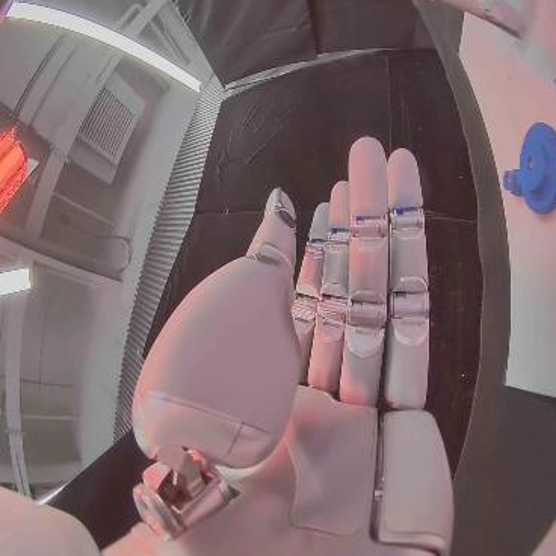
[request] Please report the distance between the lens and the spot at pixel (x=172, y=240).
[1] 1143 cm
[2] 538 cm
[3] 253 cm
[4] 119 cm
[reply] 4
[request] Please report the distance between the lens and the spot at pixel (x=103, y=313).
[1] 143 cm
[2] 312 cm
[3] 682 cm
[4] 66 cm
[reply] 1
[request] Please report the distance between the lens and the spot at pixel (x=126, y=65).
[1] 41 cm
[2] 133 cm
[3] 74 cm
[reply] 2
[request] Please report the distance between the lens and the spot at pixel (x=283, y=159).
[1] 90 cm
[2] 47 cm
[3] 174 cm
[reply] 1
[request] Please report the distance between the lens and the spot at pixel (x=304, y=100).
[1] 161 cm
[2] 499 cm
[3] 92 cm
[4] 284 cm
[reply] 3
